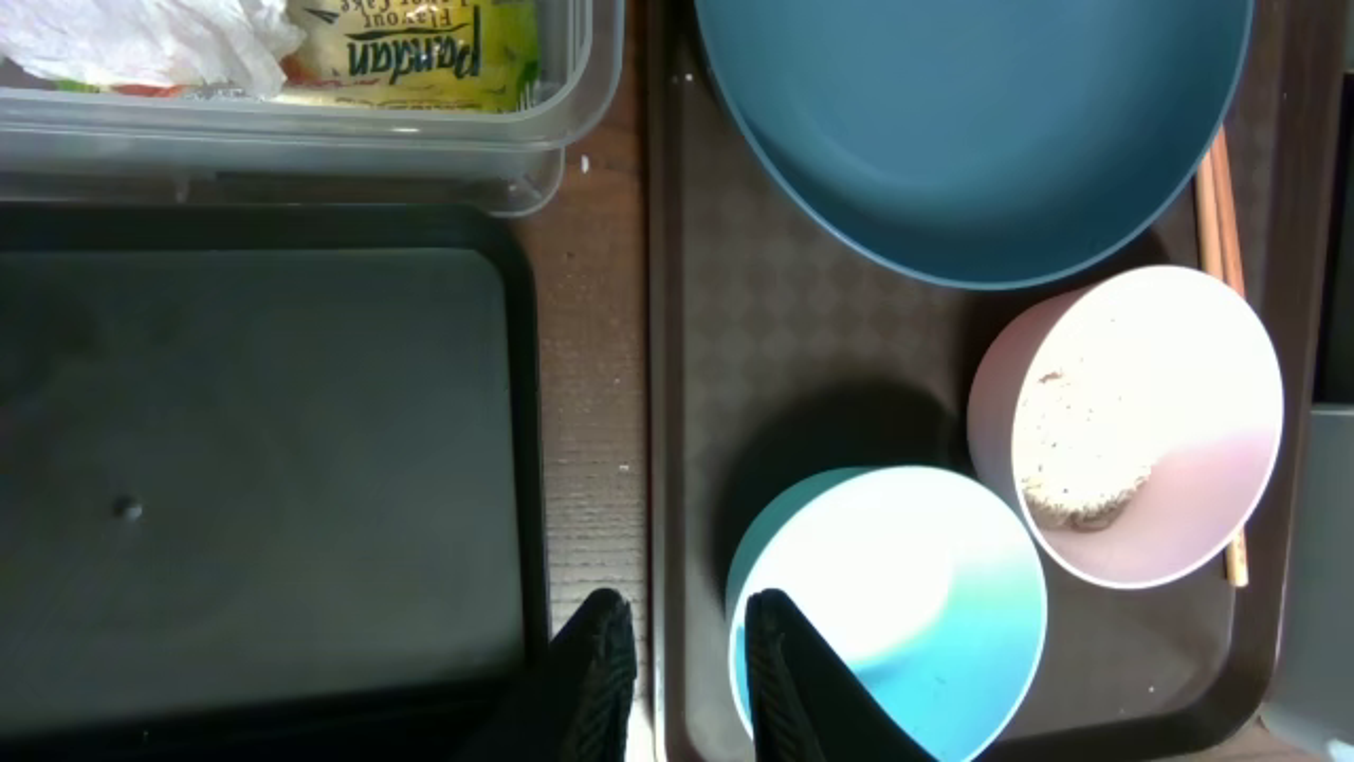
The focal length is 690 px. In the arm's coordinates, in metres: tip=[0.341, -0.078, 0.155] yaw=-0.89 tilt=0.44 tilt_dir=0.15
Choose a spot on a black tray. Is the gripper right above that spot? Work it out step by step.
Black tray: pixel (254, 443)
Going straight down, the gripper lands at: (576, 439)
Offset right in the image ≈ -0.107 m
Offset up in the image ≈ 0.001 m
Image right, in the arm's axes = (cos(yaw), sin(yaw)) = (cos(-0.89), sin(-0.89)) = (0.629, -0.777)
Image up, in the arm's axes = (-sin(yaw), cos(yaw)) = (0.777, 0.629)
Move = offset right · image right + offset up · image up = -0.107 · (0.629, -0.777) + 0.001 · (0.777, 0.629) = (-0.067, 0.084) m
Target = tip + move = (0.341, -0.078) + (-0.067, 0.084) = (0.274, 0.006) m
Length of the move = √((-0.067)² + 0.084²) = 0.107 m
Lined up (within 0.02 m)? 0.107 ≥ 0.02, so no
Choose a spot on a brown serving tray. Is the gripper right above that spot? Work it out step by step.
Brown serving tray: pixel (688, 316)
Going straight down, the gripper lands at: (576, 439)
Offset right in the image ≈ 0.042 m
Offset up in the image ≈ 0.045 m
Image right, in the arm's axes = (cos(yaw), sin(yaw)) = (cos(-0.89), sin(-0.89)) = (0.629, -0.777)
Image up, in the arm's axes = (-sin(yaw), cos(yaw)) = (0.777, 0.629)
Move = offset right · image right + offset up · image up = 0.042 · (0.629, -0.777) + 0.045 · (0.777, 0.629) = (0.061, -0.004) m
Target = tip + move = (0.341, -0.078) + (0.061, -0.004) = (0.402, -0.082) m
Length of the move = √(0.061² + (-0.004)²) = 0.061 m
Lined up (within 0.02 m)? 0.061 ≥ 0.02, so no
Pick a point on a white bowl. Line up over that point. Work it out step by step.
White bowl: pixel (1132, 413)
Going straight down, the gripper lands at: (576, 439)
Offset right in the image ≈ 0.234 m
Offset up in the image ≈ 0.006 m
Image right, in the arm's axes = (cos(yaw), sin(yaw)) = (cos(-0.89), sin(-0.89)) = (0.629, -0.777)
Image up, in the arm's axes = (-sin(yaw), cos(yaw)) = (0.777, 0.629)
Move = offset right · image right + offset up · image up = 0.234 · (0.629, -0.777) + 0.006 · (0.777, 0.629) = (0.152, -0.178) m
Target = tip + move = (0.341, -0.078) + (0.152, -0.178) = (0.493, -0.256) m
Length of the move = √(0.152² + (-0.178)²) = 0.234 m
Already lined up (within 0.02 m)? 0.234 ≥ 0.02, so no
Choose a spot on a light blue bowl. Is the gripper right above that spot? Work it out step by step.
Light blue bowl: pixel (889, 614)
Going straight down, the gripper lands at: (576, 439)
Offset right in the image ≈ 0.127 m
Offset up in the image ≈ -0.076 m
Image right, in the arm's axes = (cos(yaw), sin(yaw)) = (cos(-0.89), sin(-0.89)) = (0.629, -0.777)
Image up, in the arm's axes = (-sin(yaw), cos(yaw)) = (0.777, 0.629)
Move = offset right · image right + offset up · image up = 0.127 · (0.629, -0.777) + (-0.076) · (0.777, 0.629) = (0.021, -0.146) m
Target = tip + move = (0.341, -0.078) + (0.021, -0.146) = (0.362, -0.224) m
Length of the move = √(0.021² + (-0.146)²) = 0.148 m
Lined up (within 0.02 m)? 0.148 ≥ 0.02, so no
